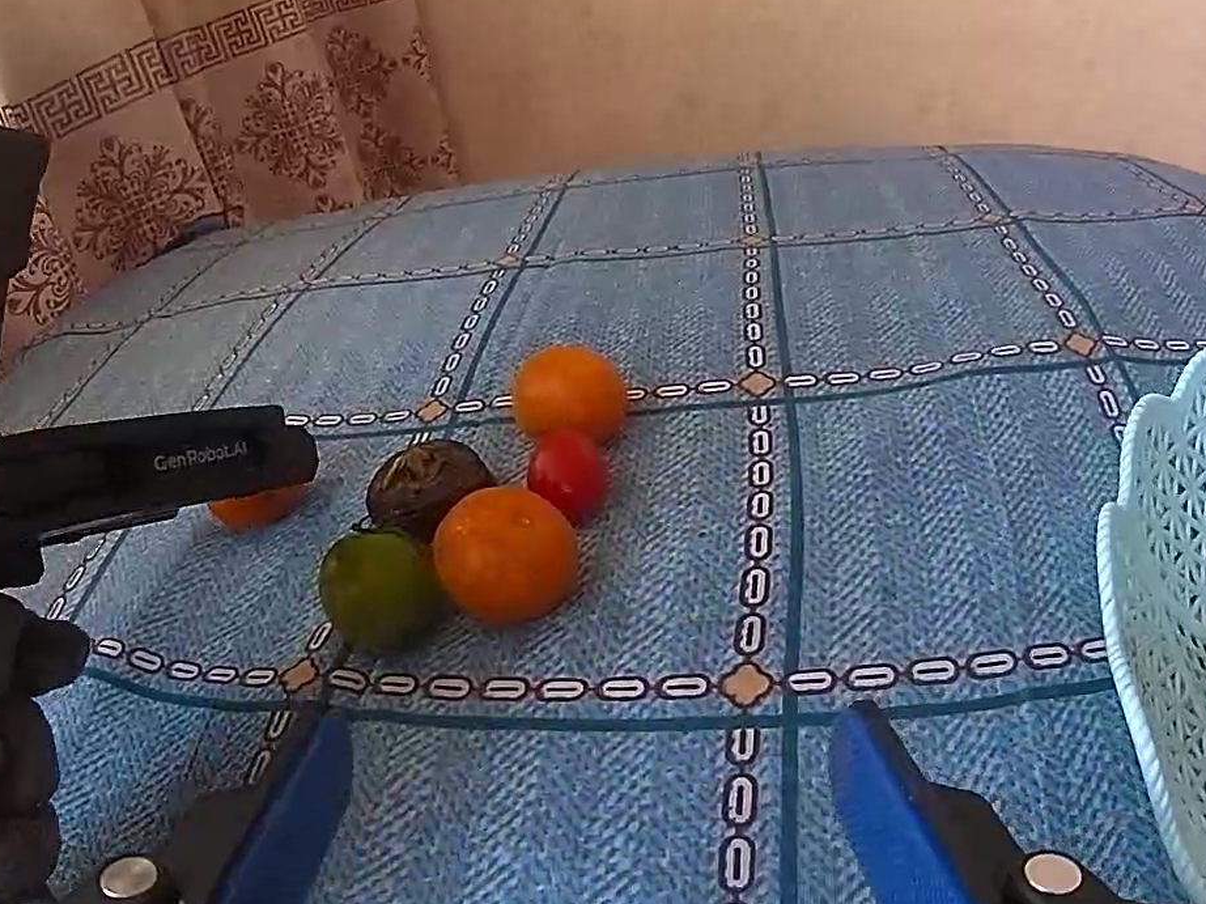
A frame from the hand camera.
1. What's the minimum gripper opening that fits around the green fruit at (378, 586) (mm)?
32 mm.
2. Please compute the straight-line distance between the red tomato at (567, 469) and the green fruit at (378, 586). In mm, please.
68 mm.
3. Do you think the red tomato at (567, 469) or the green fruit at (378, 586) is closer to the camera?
The green fruit.
